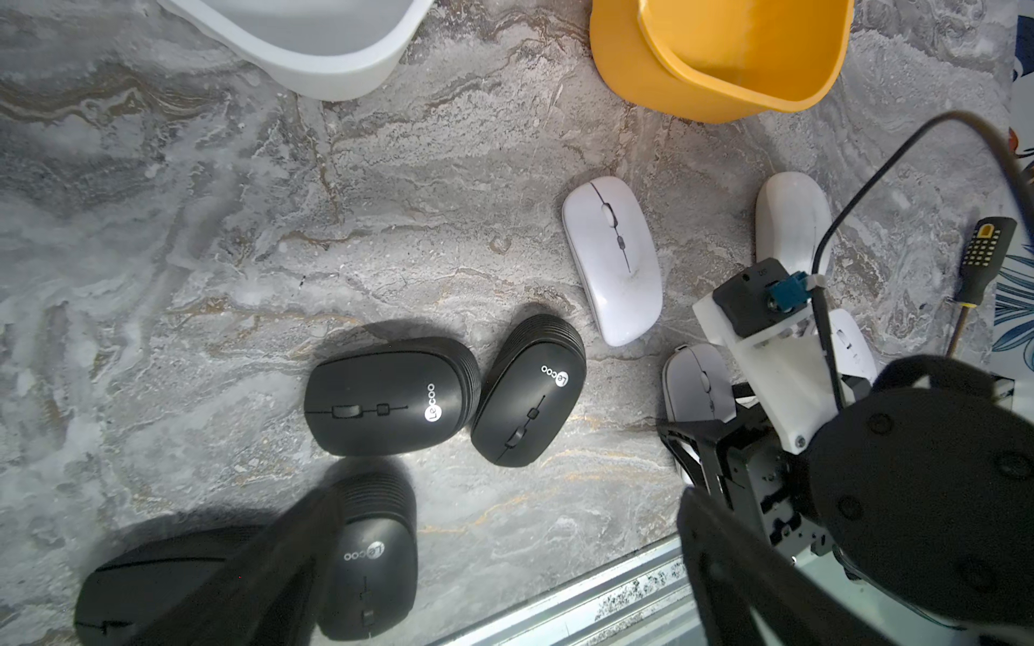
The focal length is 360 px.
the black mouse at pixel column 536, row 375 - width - 0.057 m
